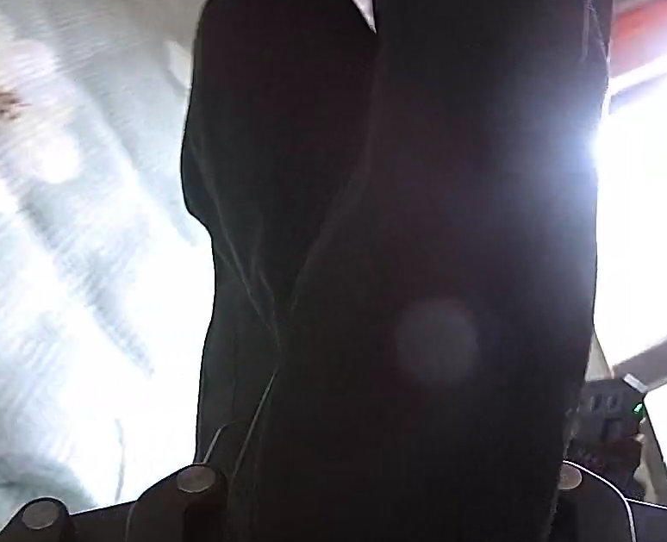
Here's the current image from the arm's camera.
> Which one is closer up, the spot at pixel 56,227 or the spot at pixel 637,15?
the spot at pixel 56,227
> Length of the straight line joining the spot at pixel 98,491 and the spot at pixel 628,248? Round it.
approx 1.8 meters
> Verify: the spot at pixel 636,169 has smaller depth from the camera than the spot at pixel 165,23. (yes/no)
No.
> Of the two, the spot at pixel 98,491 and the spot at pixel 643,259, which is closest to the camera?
Going with the spot at pixel 98,491.
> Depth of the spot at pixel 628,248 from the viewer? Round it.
About 1.6 meters from the camera.
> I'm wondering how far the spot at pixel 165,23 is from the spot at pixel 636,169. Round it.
Around 1.7 meters, point to point.
